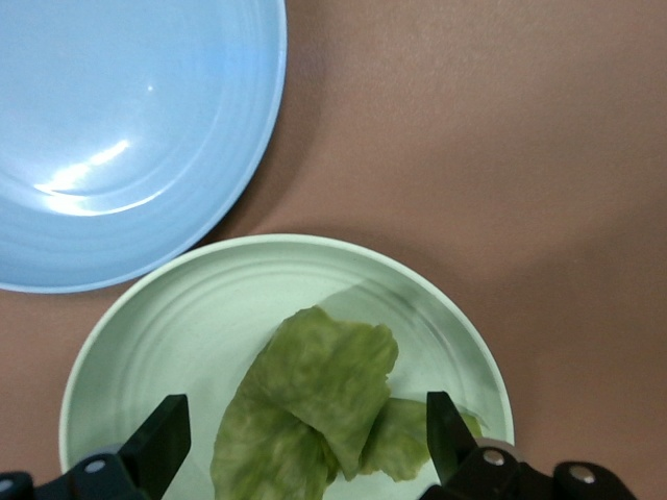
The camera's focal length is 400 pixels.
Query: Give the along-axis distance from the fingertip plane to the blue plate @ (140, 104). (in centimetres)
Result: 2 cm.
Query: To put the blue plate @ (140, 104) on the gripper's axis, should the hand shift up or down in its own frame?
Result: Up.
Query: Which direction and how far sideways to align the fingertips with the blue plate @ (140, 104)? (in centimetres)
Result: Left 7 cm.
